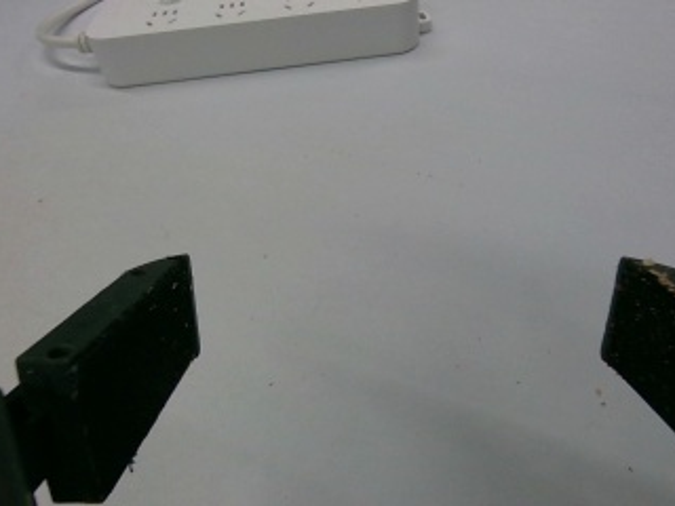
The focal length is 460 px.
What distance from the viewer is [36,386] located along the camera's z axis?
0.194ft

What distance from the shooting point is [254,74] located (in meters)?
0.286

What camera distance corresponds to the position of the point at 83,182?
228mm

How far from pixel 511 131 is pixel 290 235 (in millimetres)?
121

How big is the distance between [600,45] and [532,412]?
246mm

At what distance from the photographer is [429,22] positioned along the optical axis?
30.1cm

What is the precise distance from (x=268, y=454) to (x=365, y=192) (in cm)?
11.5

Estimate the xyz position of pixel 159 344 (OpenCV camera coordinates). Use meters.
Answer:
(-0.031, 0.016, 0.081)

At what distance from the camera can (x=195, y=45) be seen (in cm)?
27.3

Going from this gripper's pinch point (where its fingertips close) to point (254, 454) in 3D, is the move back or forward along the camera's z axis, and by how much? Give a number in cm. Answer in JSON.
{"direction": "forward", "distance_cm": 1.9}

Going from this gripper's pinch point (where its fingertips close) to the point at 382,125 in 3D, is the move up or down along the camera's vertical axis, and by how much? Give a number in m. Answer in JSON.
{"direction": "up", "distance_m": 0.074}

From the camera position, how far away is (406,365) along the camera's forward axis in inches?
5.66

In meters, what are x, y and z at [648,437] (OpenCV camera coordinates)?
(0.085, 0.051, 0.121)

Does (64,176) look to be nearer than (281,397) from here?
No

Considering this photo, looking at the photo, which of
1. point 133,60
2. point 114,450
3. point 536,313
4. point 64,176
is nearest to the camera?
point 114,450

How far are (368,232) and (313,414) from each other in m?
0.077

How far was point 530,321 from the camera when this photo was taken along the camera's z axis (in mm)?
150

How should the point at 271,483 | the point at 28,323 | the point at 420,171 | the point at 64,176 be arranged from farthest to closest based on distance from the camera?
1. the point at 64,176
2. the point at 420,171
3. the point at 28,323
4. the point at 271,483

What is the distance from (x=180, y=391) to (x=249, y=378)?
0.87 inches

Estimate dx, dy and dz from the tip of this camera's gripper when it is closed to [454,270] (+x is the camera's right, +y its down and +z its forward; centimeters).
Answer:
(3.0, -0.2, 5.5)

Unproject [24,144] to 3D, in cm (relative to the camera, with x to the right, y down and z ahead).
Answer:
(-17.3, -6.0, 25.8)

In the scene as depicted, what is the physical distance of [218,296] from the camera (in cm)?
17.1

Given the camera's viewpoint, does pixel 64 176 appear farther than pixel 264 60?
No

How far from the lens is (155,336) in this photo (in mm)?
79

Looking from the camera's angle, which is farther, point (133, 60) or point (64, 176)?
point (133, 60)

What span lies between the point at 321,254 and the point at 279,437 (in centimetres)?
7.2

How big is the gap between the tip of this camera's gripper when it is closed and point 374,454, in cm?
5.0
